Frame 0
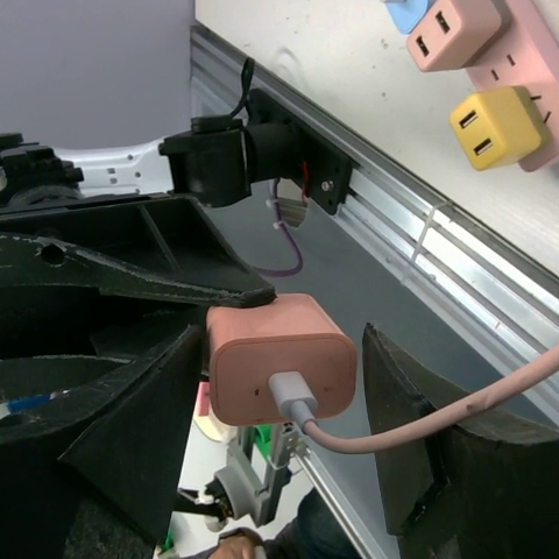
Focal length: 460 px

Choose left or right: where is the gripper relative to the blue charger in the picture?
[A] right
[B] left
[B] left

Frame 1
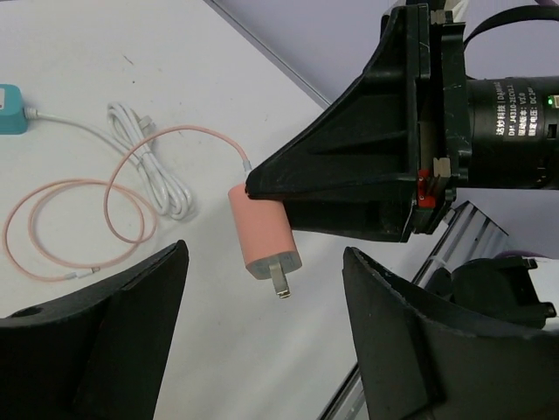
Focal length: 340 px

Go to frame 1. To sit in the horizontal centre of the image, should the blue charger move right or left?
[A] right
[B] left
[A] right

